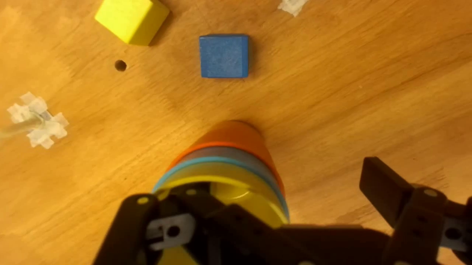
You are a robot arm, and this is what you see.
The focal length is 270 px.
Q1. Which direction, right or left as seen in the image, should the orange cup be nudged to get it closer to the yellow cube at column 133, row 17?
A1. Left.

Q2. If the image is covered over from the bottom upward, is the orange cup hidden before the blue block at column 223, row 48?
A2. Yes.

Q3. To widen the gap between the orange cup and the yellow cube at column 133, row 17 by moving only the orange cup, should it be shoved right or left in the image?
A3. Right.

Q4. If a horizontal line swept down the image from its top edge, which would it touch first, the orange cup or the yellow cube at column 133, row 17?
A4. The yellow cube.

